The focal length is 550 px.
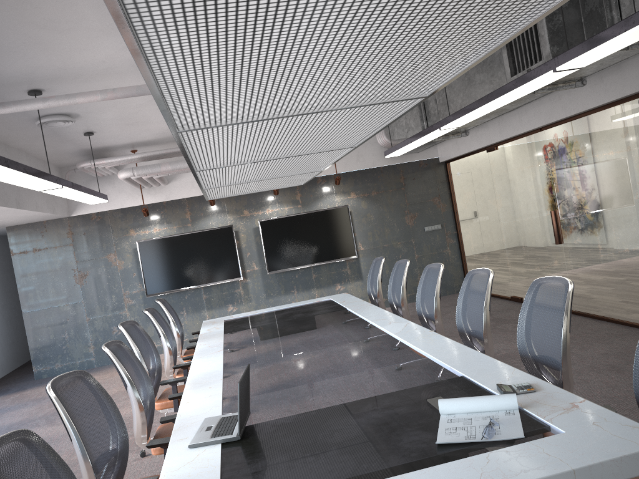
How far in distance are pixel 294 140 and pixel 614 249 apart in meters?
4.30

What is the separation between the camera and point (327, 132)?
3691 mm

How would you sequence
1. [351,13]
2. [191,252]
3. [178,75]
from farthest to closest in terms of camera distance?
[191,252], [178,75], [351,13]

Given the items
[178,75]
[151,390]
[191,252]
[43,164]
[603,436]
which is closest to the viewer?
[178,75]

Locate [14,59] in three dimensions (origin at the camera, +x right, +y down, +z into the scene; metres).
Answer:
(-2.31, -1.37, 4.20)

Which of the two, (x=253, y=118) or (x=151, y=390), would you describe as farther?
(x=151, y=390)

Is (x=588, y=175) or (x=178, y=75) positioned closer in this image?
(x=178, y=75)

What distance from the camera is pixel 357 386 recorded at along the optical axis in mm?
3245

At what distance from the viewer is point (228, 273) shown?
9.42 m

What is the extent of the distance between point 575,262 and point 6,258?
10230 millimetres

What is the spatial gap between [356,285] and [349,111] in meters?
7.01

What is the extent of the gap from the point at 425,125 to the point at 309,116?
5.34 meters

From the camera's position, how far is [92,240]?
9.18 m

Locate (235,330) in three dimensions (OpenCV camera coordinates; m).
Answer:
(-0.90, 0.98, 5.91)

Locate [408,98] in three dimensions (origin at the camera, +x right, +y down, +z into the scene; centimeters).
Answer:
(47, -74, 293)

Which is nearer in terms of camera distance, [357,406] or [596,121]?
[357,406]

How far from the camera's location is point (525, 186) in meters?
7.75

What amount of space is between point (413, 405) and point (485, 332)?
4.65 feet

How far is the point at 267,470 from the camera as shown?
231 centimetres

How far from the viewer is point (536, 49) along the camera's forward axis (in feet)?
15.1

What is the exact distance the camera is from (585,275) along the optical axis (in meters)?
6.79

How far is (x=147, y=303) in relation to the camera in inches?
367

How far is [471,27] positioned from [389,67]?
0.42 meters
